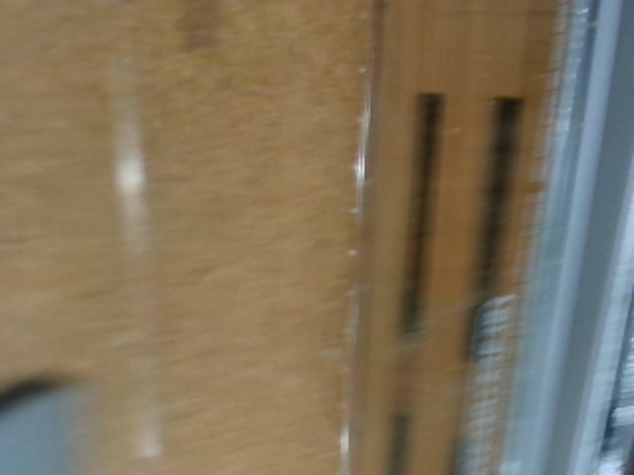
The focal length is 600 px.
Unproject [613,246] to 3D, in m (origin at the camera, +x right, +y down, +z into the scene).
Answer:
(0.083, 0.003, 0.177)

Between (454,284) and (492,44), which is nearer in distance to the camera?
(492,44)

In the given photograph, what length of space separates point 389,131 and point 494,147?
0.108 ft

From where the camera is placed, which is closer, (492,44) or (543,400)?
(492,44)

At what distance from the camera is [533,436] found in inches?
7.74

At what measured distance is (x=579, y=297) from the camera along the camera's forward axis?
0.609 ft

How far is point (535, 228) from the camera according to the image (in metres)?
0.17

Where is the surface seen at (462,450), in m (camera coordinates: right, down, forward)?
(0.044, 0.070, 0.198)

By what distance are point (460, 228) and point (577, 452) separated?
86mm

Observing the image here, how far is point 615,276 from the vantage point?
179 mm

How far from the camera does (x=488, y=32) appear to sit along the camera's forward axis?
6.52 inches

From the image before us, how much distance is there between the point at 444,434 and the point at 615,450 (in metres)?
0.06

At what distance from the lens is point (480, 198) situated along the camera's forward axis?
0.18 meters

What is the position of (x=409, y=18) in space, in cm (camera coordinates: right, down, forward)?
(2.4, -6.2, 17.6)

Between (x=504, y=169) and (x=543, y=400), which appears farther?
(x=543, y=400)

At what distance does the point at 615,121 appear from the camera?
166mm

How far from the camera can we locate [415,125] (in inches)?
7.19

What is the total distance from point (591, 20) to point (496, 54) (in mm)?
24

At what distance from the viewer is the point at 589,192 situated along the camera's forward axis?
0.17 meters

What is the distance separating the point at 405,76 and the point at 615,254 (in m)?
0.08
